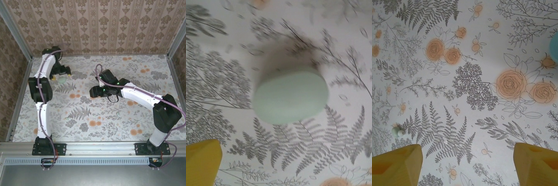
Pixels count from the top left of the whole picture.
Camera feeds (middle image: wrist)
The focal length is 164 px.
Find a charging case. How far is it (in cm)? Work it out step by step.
Position in the image: (290, 94)
Edge pixels: (252, 105), (326, 83)
Size in the image = sqrt((326 - 252)^2 + (105 - 83)^2) = 77 px
Real size: about 6.2 cm
Depth = focal length * real size / size in the image = 164 * 6.2 / 77 = 13.2 cm
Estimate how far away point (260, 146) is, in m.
0.170
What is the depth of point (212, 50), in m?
0.129
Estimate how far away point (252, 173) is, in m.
0.185
